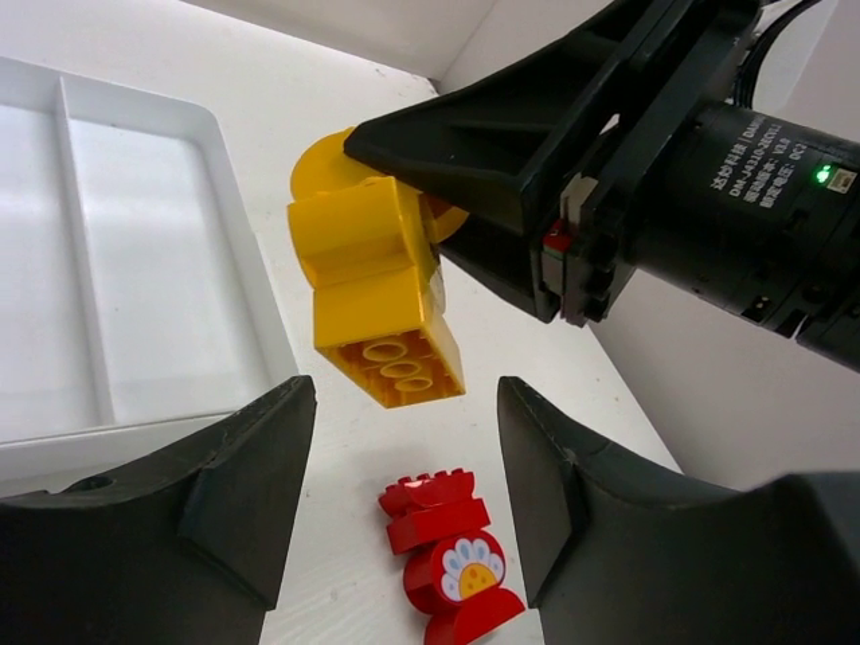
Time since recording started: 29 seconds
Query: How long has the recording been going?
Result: It has been going for 29 seconds.
Query: What's the approach-axis offset to the yellow brick at pixel (378, 303) from the fingertips, in m?
Result: 0.017
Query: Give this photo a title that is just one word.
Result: Grip
Query: How far would the fingers have to move in a straight line to touch the tray at pixel (257, 276), in m?
Result: 0.247
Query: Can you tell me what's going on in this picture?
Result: A black robotic gripper holds up a yellow toy brick over a white surface, with red toy bricks and a white divided tray nearby.
